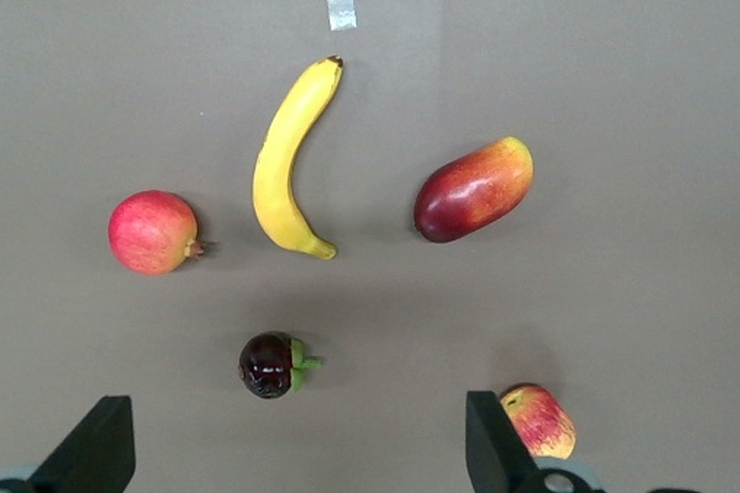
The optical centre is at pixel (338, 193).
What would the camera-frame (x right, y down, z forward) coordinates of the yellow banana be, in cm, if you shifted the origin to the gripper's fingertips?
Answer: (-4.3, -4.0, 35.8)
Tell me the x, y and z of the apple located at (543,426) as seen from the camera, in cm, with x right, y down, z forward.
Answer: (18.8, 21.4, 51.5)
